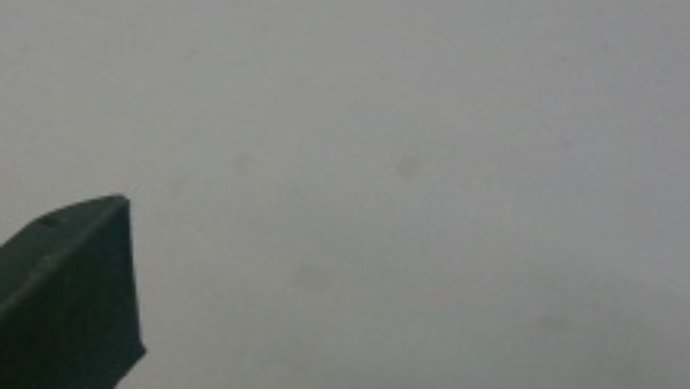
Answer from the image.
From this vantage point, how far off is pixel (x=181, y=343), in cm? 16.4cm
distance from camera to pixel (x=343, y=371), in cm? 15.5cm
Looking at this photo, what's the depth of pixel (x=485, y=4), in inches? 9.2in
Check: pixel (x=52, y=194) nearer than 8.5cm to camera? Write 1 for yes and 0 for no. 0
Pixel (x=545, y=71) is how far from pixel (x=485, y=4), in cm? 3.8cm
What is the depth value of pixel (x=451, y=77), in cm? 21.2cm
